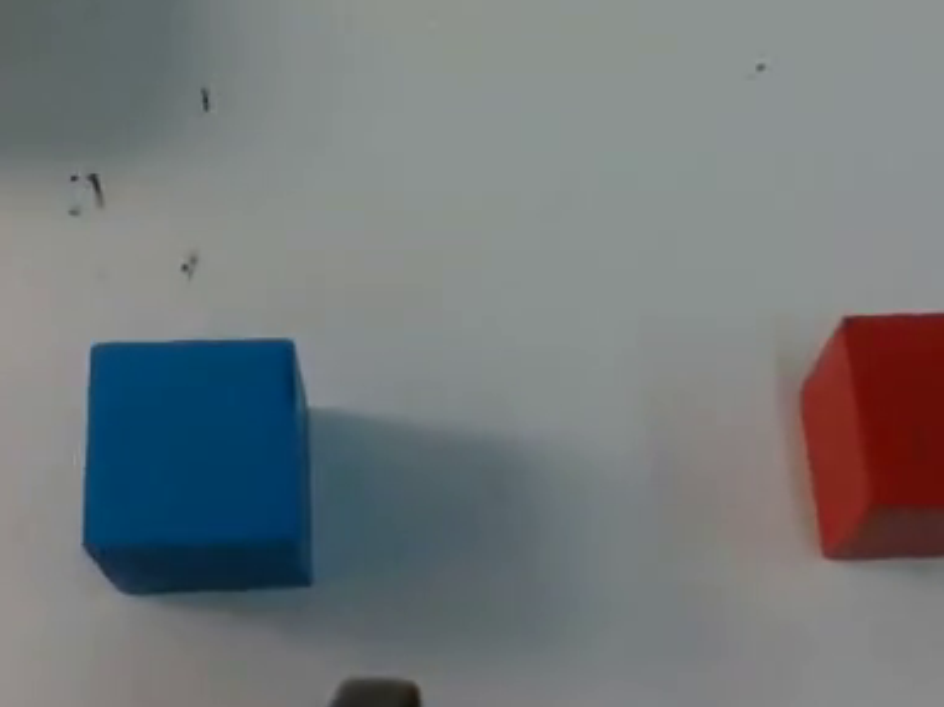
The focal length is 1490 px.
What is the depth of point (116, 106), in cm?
43.9
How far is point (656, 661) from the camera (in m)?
0.377
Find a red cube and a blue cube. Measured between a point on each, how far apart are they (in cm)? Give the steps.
Red cube: at (935, 431), depth ~ 34.8 cm
Blue cube: at (196, 461), depth ~ 34.5 cm
Gap in the image plane ~ 17.2 cm
Depth gap = 34.8 - 34.5 = 0.3 cm
Distance = sqrt(gap in the image plane**2 + depth gap**2) = sqrt(17.2**2 + 0.3**2) = 17.2 cm
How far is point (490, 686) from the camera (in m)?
0.374
